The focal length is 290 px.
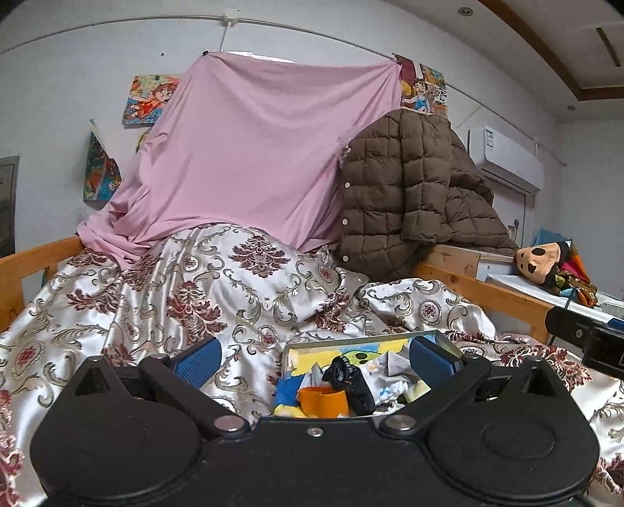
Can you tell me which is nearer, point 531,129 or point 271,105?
point 271,105

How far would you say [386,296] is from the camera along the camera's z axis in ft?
2.895

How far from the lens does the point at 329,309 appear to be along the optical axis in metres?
0.811

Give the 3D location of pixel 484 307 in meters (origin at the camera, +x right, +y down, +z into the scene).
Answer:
(0.443, 0.100, 0.677)

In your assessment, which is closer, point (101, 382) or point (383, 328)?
point (101, 382)

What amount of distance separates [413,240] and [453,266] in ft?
0.507

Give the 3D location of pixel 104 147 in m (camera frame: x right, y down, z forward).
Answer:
(-0.883, -0.508, 0.900)

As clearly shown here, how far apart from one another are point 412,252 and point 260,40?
1.238m

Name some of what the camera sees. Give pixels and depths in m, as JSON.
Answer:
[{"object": "patterned satin bedspread", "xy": [202, 289], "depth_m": 0.690}, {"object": "brown quilted jacket", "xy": [410, 195], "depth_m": 0.924}, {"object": "open box", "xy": [296, 345], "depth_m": 0.632}, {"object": "pink sheet", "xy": [249, 156], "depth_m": 1.151}]

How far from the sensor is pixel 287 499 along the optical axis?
38mm

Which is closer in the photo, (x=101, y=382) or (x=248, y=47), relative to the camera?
(x=101, y=382)

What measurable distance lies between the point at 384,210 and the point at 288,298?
0.489 meters

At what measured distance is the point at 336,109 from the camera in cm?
124.9

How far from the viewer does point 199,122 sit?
105.3 centimetres

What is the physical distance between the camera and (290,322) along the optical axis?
740 mm

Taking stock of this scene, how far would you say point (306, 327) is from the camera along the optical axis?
776mm

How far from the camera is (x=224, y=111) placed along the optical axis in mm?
1085

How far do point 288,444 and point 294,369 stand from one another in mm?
549
